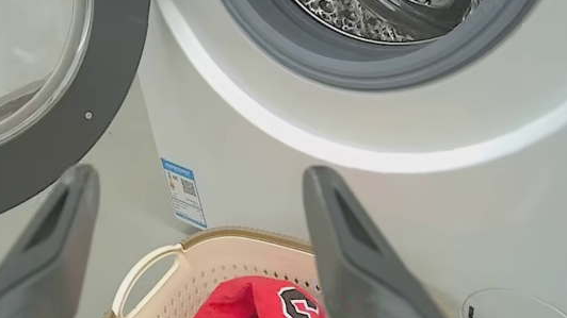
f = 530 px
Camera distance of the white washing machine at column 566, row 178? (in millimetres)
I'd estimate 450 millimetres.
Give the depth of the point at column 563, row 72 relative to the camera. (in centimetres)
43.0 centimetres, roughly.
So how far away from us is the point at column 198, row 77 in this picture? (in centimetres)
Maybe 61.3 centimetres.
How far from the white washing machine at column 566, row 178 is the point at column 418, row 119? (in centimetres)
They're about 12.6 centimetres apart.
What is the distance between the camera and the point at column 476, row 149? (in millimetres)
The camera is 490 millimetres from the point at column 476, row 149.
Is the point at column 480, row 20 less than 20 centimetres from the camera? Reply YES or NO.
NO
